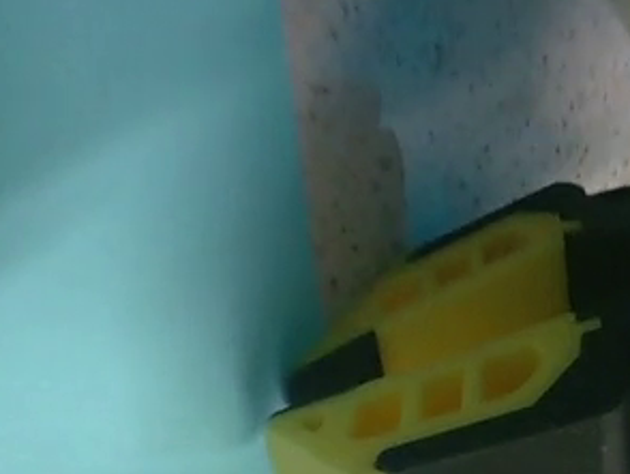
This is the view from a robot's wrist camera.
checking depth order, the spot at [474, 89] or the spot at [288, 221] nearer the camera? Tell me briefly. Looks like the spot at [288, 221].
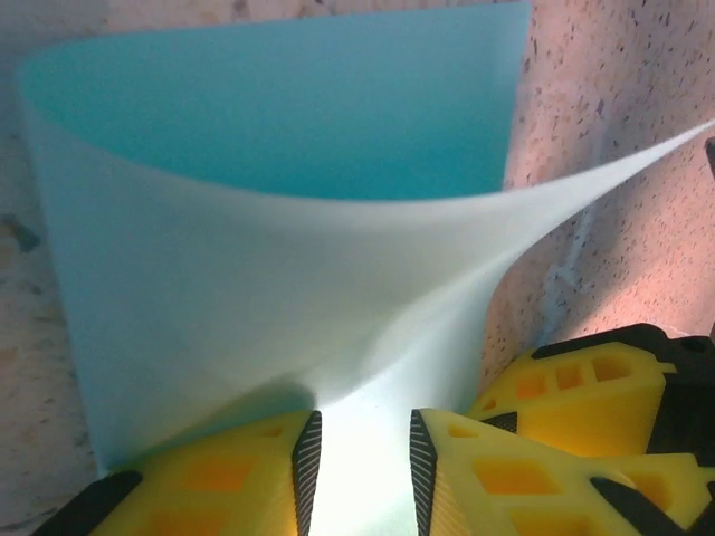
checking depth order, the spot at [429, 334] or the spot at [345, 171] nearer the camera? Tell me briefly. Looks like the spot at [345, 171].
